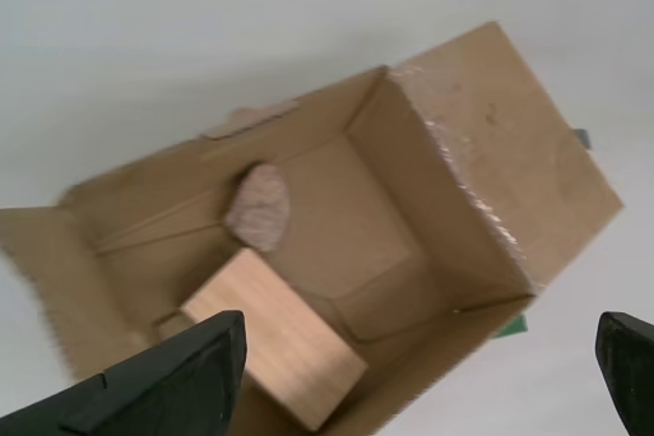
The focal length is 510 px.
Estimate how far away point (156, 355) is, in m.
0.083
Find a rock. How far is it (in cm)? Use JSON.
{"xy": [256, 217], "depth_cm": 37.5}
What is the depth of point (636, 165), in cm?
58.1
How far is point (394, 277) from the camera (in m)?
0.432
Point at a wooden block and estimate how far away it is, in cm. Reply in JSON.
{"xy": [300, 360], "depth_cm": 34.6}
